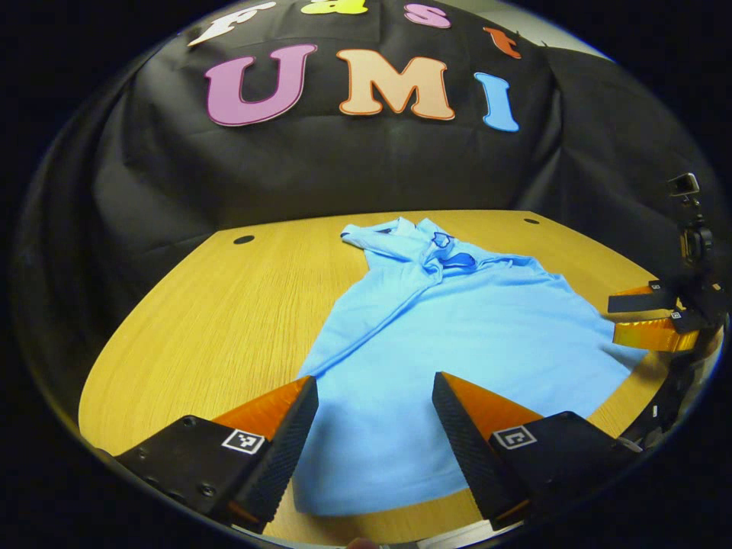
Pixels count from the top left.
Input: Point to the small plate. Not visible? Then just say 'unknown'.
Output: unknown
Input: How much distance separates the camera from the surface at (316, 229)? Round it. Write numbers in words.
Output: Fifty-seven centimetres
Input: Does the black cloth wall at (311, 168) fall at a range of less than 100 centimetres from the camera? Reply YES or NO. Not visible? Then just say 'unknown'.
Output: YES
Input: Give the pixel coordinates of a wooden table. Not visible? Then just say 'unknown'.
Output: (204, 306)
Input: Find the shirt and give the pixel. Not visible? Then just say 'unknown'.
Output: (448, 343)
